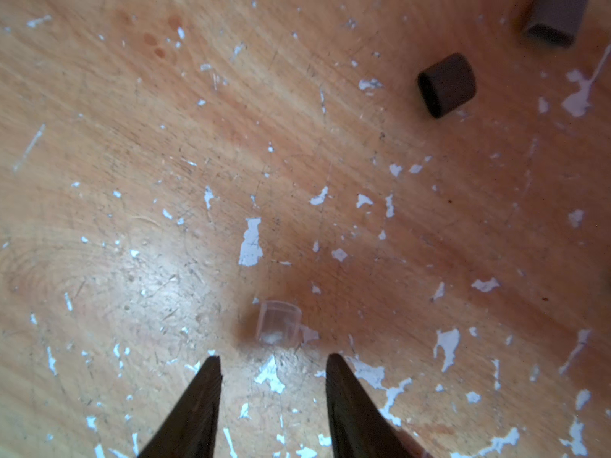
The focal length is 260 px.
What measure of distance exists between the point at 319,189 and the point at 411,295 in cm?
6.0

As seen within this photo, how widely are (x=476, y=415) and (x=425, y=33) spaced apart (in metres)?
0.16

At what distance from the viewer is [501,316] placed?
4.98 inches

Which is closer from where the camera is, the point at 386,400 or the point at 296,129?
the point at 296,129

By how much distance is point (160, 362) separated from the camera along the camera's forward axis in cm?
10.8

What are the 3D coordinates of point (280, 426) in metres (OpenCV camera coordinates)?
(-0.012, 0.085, 0.120)

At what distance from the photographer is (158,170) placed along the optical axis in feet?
0.32

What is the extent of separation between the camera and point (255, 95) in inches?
3.86

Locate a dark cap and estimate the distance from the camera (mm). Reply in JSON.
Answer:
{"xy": [445, 84], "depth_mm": 99}

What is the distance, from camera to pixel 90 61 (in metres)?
0.09

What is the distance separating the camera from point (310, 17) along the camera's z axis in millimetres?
97

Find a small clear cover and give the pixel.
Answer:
[277, 322]

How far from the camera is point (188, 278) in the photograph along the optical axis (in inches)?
4.11

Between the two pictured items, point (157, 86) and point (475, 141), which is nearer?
point (157, 86)

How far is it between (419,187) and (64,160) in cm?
14.4

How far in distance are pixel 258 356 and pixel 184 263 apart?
0.05 m

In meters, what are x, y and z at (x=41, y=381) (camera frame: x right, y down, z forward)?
(-0.117, 0.064, 0.102)

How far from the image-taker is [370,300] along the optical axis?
0.12 m
